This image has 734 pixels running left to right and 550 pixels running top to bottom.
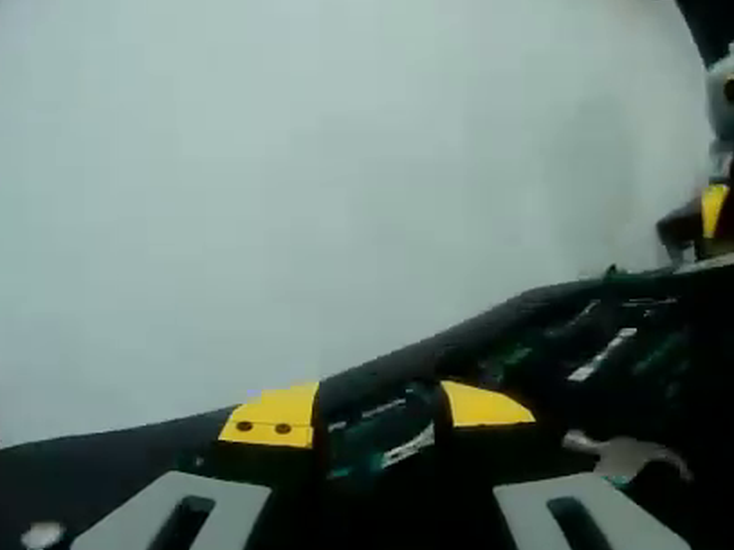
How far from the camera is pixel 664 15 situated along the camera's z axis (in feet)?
4.585

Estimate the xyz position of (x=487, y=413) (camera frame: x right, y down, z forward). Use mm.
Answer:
(31, 37, 92)

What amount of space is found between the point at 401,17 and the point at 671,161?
1265 mm

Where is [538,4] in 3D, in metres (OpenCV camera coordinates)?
(0.575, -0.883, 0.943)

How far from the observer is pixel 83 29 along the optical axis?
500mm

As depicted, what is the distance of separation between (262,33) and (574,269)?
3.092 feet

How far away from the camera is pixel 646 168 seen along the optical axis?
1.067 metres

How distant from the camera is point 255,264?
0.632m

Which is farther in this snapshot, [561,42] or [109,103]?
[561,42]

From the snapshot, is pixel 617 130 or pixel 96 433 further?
pixel 617 130

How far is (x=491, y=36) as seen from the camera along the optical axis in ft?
2.809

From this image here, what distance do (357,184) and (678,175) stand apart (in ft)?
4.692

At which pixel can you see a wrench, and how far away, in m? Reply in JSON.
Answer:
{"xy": [621, 457], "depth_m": 0.155}

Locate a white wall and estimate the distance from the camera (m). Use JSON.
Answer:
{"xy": [343, 109], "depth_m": 0.702}

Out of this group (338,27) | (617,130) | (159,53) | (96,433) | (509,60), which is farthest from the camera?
(617,130)

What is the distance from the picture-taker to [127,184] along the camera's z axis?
55.1 cm

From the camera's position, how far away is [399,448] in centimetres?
26.6

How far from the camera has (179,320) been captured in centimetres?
57.9

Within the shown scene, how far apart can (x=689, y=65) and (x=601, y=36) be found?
1.184 meters
